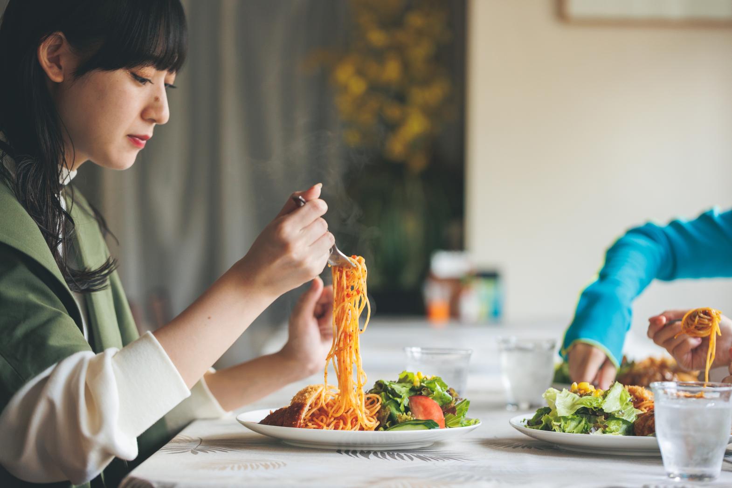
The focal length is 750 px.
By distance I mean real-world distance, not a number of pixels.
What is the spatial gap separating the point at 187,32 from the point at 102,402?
2.12ft

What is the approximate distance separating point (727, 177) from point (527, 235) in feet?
3.43

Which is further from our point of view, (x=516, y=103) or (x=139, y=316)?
(x=516, y=103)

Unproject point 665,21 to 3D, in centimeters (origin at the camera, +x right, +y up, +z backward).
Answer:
(148, 110, -371)

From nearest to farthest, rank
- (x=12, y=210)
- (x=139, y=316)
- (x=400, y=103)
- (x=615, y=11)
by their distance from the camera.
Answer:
(x=12, y=210)
(x=139, y=316)
(x=615, y=11)
(x=400, y=103)

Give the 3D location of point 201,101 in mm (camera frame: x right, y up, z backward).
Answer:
(-965, 835, -4391)

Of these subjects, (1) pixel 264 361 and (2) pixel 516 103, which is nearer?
(1) pixel 264 361

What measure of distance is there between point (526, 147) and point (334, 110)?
4.01 feet

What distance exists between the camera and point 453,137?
4.49 meters

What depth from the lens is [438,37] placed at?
4.36m

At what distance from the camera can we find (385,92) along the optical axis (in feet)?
14.3

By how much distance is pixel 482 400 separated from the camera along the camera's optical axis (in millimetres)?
1460

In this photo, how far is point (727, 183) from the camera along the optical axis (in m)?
3.77

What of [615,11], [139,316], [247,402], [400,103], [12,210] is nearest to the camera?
[12,210]

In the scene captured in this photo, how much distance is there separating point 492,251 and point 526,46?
1.04m

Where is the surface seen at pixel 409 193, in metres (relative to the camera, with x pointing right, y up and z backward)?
(0.24, 0.28, -4.24)

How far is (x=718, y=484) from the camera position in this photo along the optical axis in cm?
83

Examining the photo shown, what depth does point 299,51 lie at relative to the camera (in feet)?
14.5

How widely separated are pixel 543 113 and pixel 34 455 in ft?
10.8

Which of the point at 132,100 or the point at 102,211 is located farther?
the point at 102,211

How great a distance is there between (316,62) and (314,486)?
382cm

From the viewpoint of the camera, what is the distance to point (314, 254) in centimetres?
102

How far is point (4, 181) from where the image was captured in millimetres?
1066
